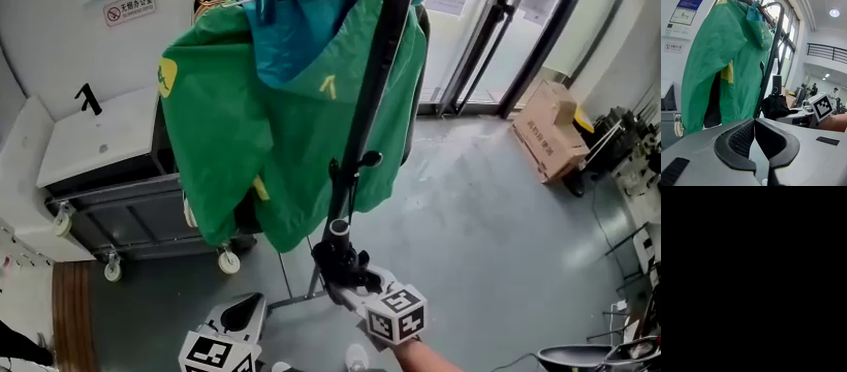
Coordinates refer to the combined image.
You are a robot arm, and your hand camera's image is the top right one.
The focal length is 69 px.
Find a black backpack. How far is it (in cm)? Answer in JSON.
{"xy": [775, 104], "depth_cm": 23.1}
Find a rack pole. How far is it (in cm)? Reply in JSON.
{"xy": [768, 75], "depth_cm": 28.2}
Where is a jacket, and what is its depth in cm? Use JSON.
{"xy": [724, 73], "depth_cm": 25.1}
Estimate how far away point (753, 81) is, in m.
0.405
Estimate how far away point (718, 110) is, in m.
0.290
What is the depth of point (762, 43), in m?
0.320
